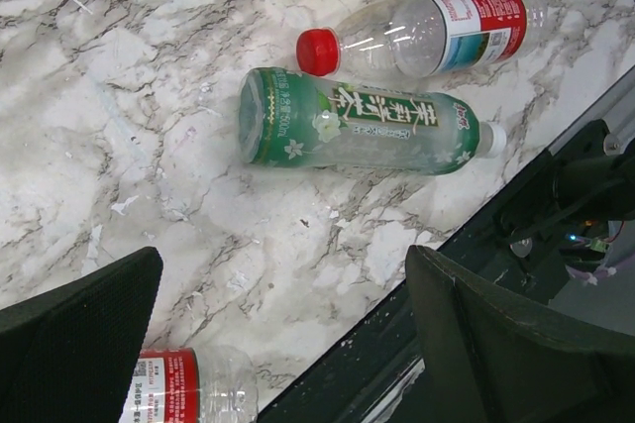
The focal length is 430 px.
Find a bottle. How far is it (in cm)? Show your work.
Pixel: (315, 122)
Edge pixels: (368, 166), (376, 89)
Apparent size = √((376 - 368)² + (166 - 89)²) = 77 px
True size ≈ 5.2 cm
Depth = focal length · true size / apparent size = 430 · 5.2 / 77 = 29.0 cm
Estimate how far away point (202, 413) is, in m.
0.23
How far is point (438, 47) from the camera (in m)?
0.31
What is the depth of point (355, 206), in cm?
34.8
